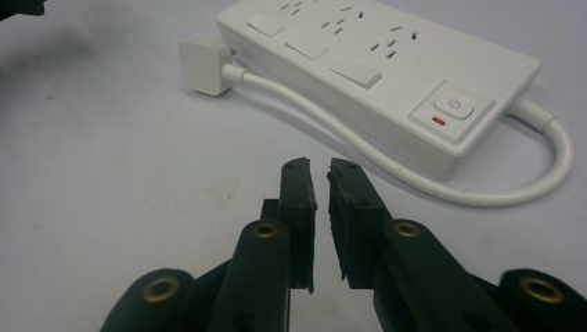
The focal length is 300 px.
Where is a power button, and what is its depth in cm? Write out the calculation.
Position in the image: (452, 103)
Edge pixels: (438, 97), (470, 113)
Apparent size = √((470 − 438)² + (113 − 97)²) = 36 px
Real size ≈ 1.8 cm
Depth = focal length × real size / apparent size = 300 × 1.8 / 36 = 15.0 cm
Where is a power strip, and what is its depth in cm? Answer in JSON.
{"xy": [418, 83], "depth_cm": 17.1}
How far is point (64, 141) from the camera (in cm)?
22.7
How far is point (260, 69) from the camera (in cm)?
23.6
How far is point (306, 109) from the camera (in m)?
0.188
